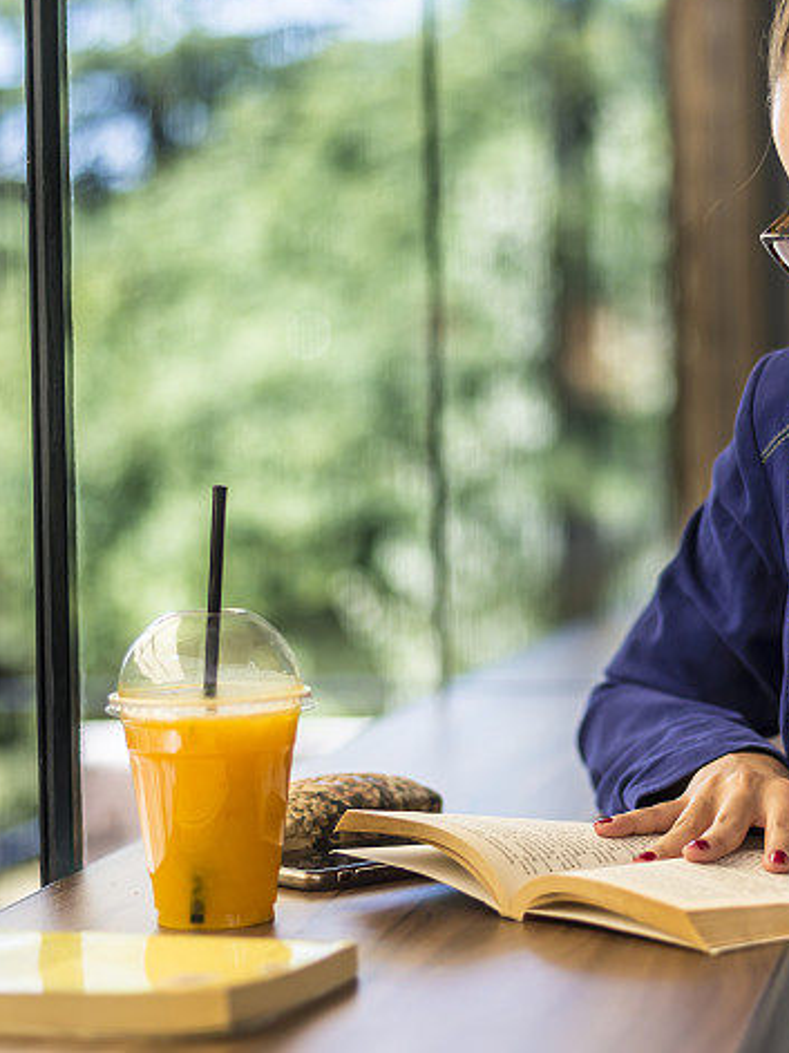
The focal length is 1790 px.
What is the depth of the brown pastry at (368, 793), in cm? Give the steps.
Edge pixels: (283, 833), (442, 797)
True span ≈ 10.7 cm
Apparent span = sqrt((442 - 283)^2 + (833 - 797)^2) = 163 px
Depth = focal length * true span / apparent span = 1790 * 10.7 / 163 = 117.5 cm
